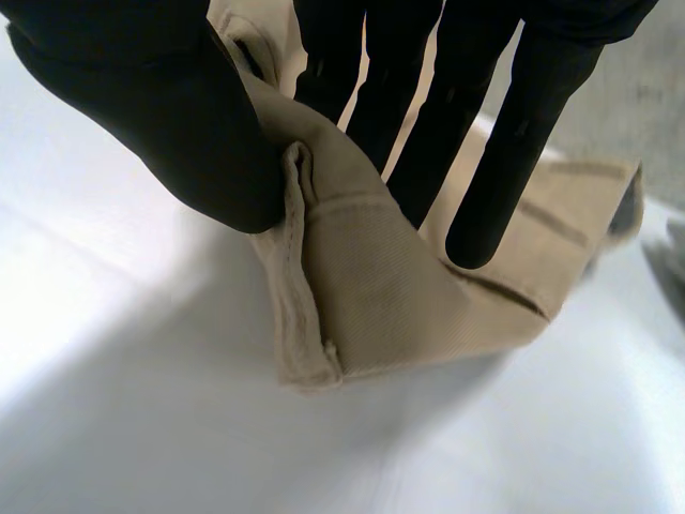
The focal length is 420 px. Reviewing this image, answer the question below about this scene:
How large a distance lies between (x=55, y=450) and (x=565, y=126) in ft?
2.10

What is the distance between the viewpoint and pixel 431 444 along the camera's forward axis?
0.504 feet

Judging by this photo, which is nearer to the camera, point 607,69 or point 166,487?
point 166,487

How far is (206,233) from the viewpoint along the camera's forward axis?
17.2 centimetres

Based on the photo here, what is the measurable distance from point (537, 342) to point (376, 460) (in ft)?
0.40

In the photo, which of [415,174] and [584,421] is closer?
[415,174]

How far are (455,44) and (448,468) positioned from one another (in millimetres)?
138

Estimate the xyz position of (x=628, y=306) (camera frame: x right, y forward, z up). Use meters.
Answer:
(0.199, 0.286, -0.037)

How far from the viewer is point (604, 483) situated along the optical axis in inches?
6.88

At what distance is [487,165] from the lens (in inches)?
4.76

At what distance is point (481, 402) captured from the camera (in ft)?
0.58

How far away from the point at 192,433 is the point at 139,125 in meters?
0.10

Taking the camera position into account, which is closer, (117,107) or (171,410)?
(117,107)

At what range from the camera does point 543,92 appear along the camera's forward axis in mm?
105

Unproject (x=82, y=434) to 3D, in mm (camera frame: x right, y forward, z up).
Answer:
(-71, 116, -50)

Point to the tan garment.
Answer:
(365, 289)

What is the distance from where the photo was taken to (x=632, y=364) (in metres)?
0.24

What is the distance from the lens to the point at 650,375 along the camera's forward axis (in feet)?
0.78
